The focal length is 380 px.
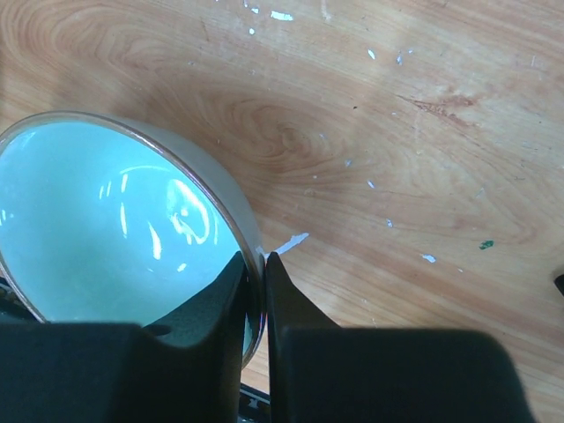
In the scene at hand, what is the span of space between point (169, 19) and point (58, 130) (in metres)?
0.065

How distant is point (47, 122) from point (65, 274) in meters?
0.069

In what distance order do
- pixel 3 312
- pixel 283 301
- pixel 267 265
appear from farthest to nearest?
pixel 3 312
pixel 267 265
pixel 283 301

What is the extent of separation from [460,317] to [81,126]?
0.192 m

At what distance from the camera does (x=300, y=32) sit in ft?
0.488

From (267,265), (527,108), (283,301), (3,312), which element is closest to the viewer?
(283,301)

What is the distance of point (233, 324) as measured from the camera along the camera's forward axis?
77 millimetres

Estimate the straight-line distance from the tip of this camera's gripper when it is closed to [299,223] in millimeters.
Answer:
43

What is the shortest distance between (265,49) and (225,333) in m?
0.122

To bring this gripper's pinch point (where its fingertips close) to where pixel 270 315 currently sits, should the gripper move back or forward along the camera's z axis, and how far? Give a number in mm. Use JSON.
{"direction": "back", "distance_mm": 65}

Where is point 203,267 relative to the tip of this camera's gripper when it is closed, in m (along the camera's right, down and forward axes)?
(-0.026, 0.007, 0.022)

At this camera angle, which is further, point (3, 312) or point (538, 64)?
point (3, 312)

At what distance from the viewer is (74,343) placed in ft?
0.107

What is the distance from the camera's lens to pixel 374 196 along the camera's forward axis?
17.3 centimetres

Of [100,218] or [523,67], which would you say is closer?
[523,67]

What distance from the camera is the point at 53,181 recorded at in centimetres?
15.0

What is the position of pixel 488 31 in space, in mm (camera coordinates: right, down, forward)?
(74, -65, 136)

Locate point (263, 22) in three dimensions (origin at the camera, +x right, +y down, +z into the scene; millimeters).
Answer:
(-7, -75, 150)

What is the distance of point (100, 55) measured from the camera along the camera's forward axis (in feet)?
0.554

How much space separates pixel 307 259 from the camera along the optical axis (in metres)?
0.195

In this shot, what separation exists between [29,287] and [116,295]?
0.114 feet

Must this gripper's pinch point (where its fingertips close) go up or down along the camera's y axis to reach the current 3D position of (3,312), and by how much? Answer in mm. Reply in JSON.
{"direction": "down", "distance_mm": 55}

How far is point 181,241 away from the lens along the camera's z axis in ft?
0.575

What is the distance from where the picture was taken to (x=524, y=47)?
13.6 cm

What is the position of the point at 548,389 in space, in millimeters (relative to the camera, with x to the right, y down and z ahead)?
(140, 93, 200)

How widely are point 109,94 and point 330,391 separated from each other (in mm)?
183

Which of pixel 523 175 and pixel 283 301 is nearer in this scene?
pixel 283 301
